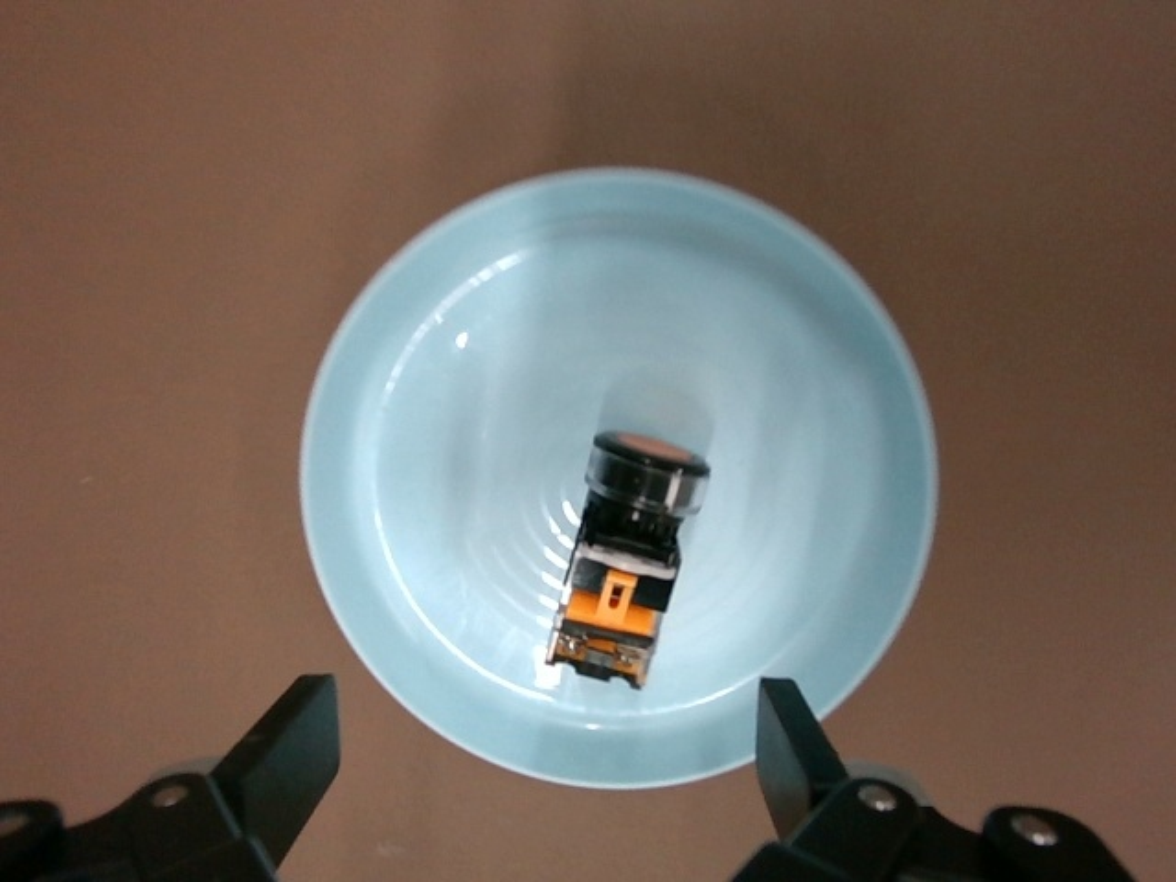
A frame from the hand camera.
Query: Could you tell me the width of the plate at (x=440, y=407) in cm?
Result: 18.5
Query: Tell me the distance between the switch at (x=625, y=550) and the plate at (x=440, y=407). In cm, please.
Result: 7.4
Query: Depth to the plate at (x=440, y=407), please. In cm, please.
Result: 21.9
